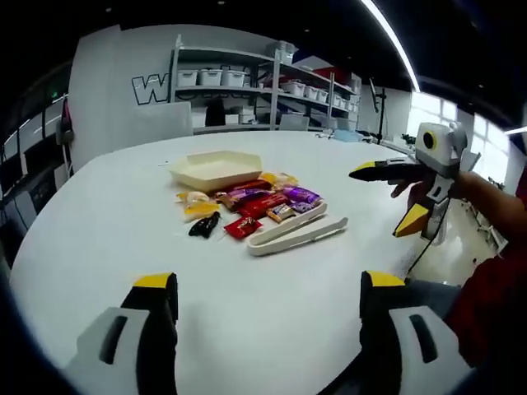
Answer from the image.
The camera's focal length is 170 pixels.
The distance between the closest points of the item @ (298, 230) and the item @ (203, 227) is 2.0 inches.
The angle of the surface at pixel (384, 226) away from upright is 90 deg.
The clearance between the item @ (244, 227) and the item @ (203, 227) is 0.6 inches.
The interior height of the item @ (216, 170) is 1.2 inches.
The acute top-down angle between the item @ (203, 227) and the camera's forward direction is 29 deg.
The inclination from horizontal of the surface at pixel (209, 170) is 3 deg.
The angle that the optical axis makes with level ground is 28 deg.
